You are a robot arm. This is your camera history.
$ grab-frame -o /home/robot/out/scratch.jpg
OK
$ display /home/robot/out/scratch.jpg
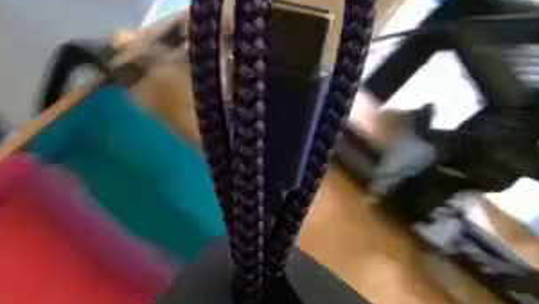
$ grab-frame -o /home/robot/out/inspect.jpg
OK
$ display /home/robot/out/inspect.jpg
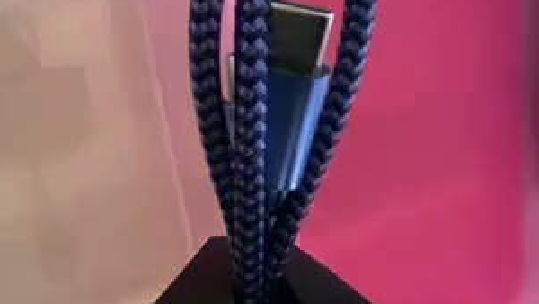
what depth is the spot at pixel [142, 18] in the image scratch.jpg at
83.5 in.
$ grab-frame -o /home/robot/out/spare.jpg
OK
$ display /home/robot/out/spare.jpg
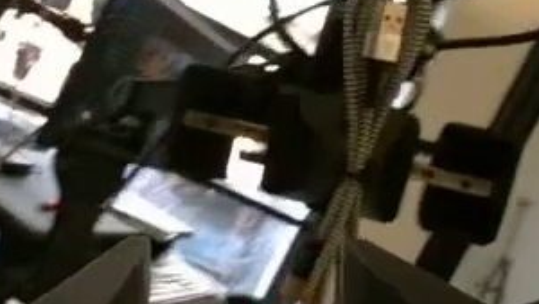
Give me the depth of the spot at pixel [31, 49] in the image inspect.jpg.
7.0 in.
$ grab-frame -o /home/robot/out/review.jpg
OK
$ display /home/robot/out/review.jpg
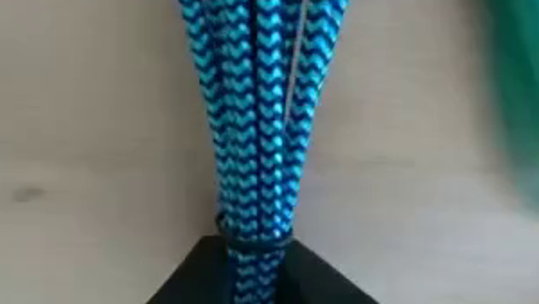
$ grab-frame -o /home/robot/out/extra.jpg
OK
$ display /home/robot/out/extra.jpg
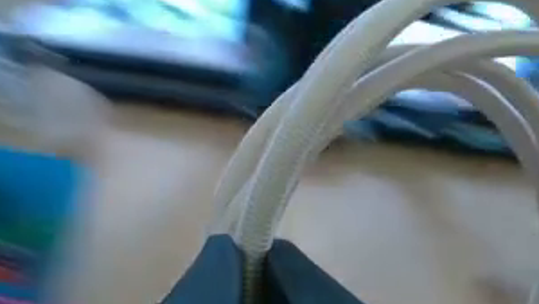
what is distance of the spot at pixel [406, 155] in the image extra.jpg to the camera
24.7 in.
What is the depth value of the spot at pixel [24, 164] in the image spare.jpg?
49.1 in.
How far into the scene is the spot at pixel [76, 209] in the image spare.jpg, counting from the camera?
25.2 in.
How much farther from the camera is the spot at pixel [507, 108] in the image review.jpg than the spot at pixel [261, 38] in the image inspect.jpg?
1.5 in.
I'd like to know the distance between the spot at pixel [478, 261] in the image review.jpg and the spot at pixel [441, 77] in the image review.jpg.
1.6 in.
